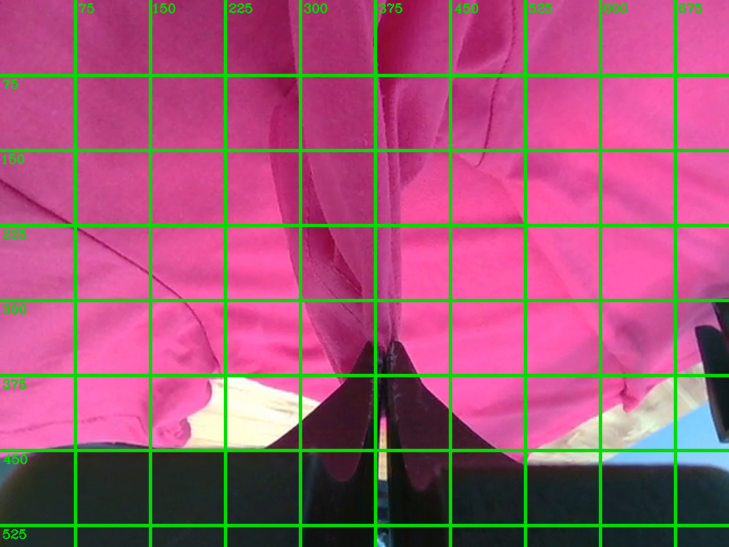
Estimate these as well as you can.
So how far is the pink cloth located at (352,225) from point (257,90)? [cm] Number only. 6
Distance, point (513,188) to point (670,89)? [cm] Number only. 8
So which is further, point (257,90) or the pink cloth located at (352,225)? point (257,90)
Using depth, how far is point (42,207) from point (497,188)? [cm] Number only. 18
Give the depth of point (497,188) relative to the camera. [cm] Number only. 24
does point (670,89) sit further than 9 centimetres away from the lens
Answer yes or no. yes
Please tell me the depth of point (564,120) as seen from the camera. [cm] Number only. 22
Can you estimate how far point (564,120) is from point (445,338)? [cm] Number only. 15
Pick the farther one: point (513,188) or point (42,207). point (513,188)
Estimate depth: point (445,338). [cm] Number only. 32
